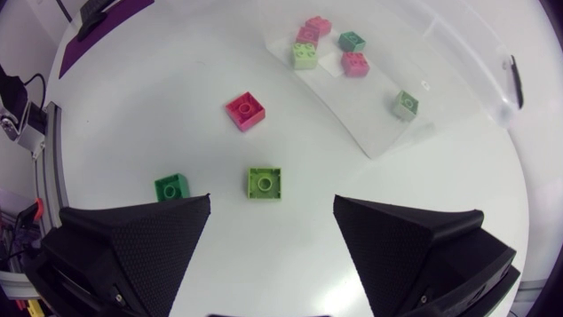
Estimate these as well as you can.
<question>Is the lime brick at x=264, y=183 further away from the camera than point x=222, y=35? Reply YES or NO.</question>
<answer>NO</answer>
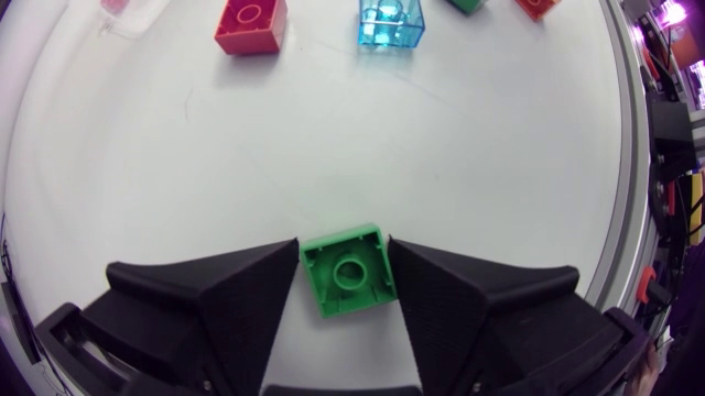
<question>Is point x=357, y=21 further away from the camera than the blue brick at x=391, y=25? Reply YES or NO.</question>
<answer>YES</answer>
